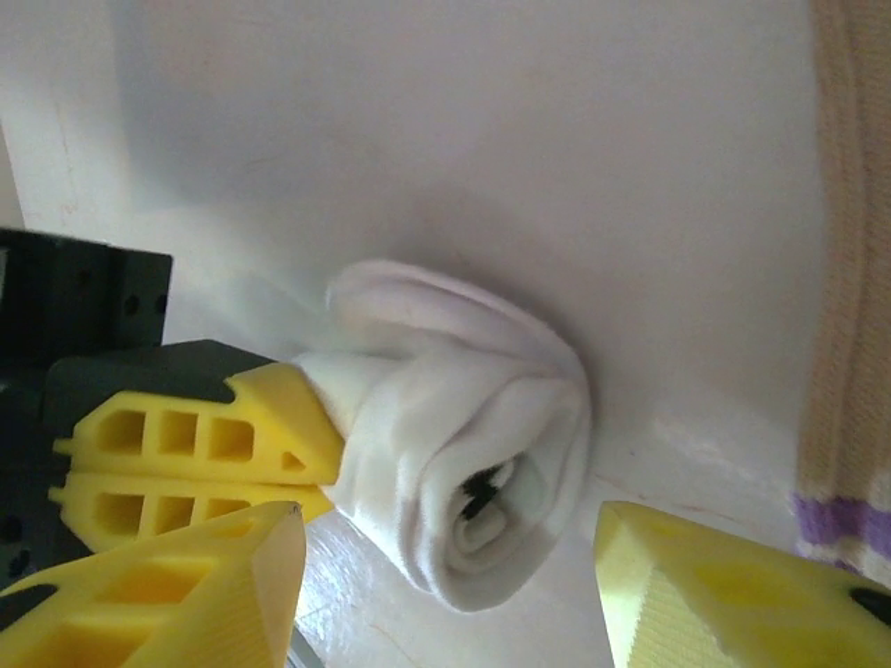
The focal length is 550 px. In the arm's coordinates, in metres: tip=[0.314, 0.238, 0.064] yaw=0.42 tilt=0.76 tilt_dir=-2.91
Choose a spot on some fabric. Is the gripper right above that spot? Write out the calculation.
Fabric: at (460, 400)
Going straight down, the gripper lands at: (576, 439)
Error right in the picture ≈ -0.018 m
Error up in the picture ≈ 0.011 m
Picture right, in the arm's axes = (cos(yaw), sin(yaw)) = (cos(0.42), sin(0.42)) = (0.913, 0.408)
Picture up, in the arm's axes = (-sin(yaw), cos(yaw)) = (-0.408, 0.913)
Move = error right · picture right + error up · picture up = -0.018 · (0.913, 0.408) + 0.011 · (-0.408, 0.913) = (-0.021, 0.003) m
Goal = tip + move = (0.314, 0.238) + (-0.021, 0.003) = (0.293, 0.241) m
Distance to move = √((-0.021)² + 0.003²) = 0.021 m
Lined up (within 0.02 m)? 0.021 ≥ 0.02, so no
